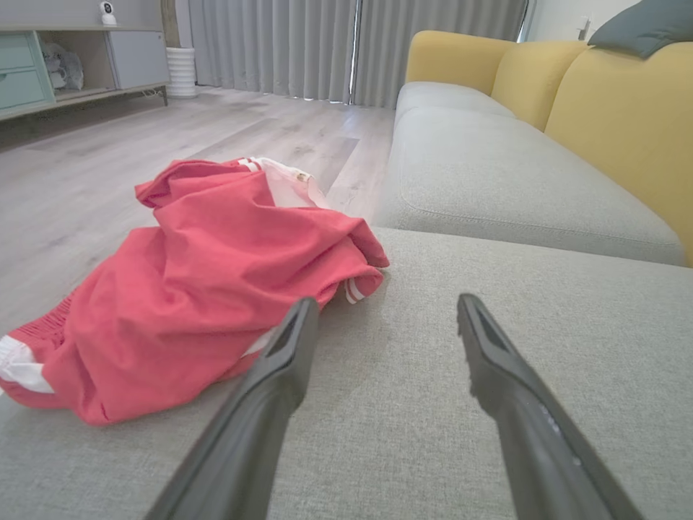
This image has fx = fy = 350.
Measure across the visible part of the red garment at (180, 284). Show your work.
Physical size ≈ 20.6 cm
Endpoints: (7, 392), (305, 207)
Size in pixels = √((305 - 7)² + (392 - 207)²) = 351 px
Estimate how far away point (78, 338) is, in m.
0.19
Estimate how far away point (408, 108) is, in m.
1.57
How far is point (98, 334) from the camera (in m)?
0.19
